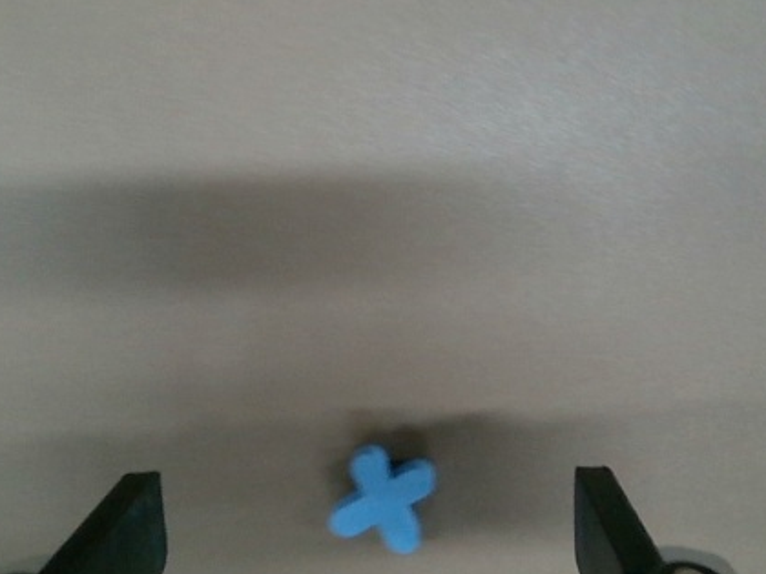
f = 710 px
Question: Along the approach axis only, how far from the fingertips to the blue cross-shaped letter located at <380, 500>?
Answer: about 2.1 centimeters

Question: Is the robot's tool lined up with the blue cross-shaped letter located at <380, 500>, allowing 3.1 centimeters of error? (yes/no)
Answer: yes

